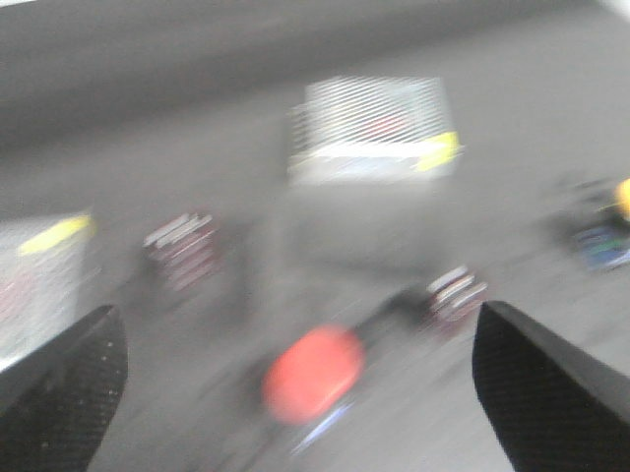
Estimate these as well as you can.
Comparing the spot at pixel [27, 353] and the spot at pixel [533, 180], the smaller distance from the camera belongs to the spot at pixel [27, 353].
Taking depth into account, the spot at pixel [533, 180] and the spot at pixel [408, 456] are 0.29 meters apart.
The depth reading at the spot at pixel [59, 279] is 0.35 meters.
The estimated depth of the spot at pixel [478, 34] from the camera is 0.63 meters.
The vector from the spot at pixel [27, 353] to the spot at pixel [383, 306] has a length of 0.25 meters.
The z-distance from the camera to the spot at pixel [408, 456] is 0.31 meters.
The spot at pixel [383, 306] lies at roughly 0.38 meters from the camera.
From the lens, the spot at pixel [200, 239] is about 0.41 meters away.
